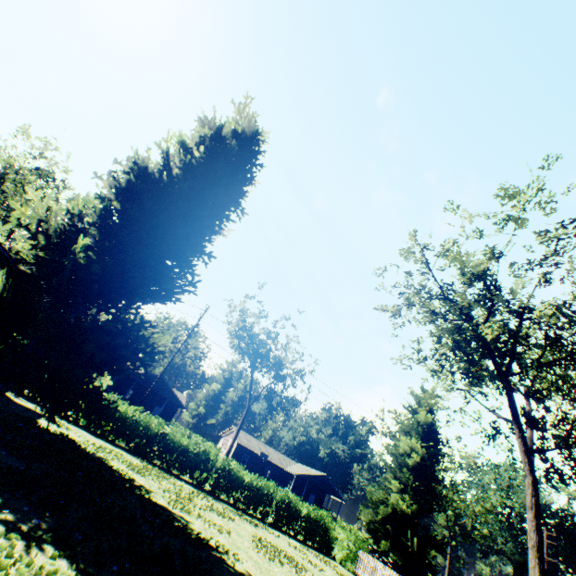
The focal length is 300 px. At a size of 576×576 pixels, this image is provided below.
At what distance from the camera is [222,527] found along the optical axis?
1240 centimetres

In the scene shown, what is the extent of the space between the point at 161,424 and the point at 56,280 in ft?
42.5

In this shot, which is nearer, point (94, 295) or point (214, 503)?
point (94, 295)

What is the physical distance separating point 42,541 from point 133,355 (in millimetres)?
8394

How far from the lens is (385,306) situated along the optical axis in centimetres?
2583

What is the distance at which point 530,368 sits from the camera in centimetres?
1433

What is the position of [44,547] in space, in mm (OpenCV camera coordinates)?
(-4096, 4364, 5008)

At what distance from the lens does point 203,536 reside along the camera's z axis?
9.75 m

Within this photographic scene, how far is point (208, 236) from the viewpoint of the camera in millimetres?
17084

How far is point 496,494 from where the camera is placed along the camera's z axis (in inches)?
3052

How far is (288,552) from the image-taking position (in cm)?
1493

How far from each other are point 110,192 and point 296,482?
2272 inches

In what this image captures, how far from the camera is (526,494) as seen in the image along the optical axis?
15.2m

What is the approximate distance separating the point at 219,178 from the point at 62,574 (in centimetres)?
1435

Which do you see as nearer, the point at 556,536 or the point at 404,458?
the point at 404,458

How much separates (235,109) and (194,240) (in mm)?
8498

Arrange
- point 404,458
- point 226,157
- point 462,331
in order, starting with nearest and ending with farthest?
point 226,157
point 462,331
point 404,458

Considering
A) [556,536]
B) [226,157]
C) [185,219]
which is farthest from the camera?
[556,536]

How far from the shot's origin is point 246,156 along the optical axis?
18.6m

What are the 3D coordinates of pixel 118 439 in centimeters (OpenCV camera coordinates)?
(-1024, 908, 1786)

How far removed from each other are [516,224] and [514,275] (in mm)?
3254

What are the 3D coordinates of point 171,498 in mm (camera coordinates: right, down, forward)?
(-4826, 8709, 12333)

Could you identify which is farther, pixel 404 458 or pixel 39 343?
pixel 404 458
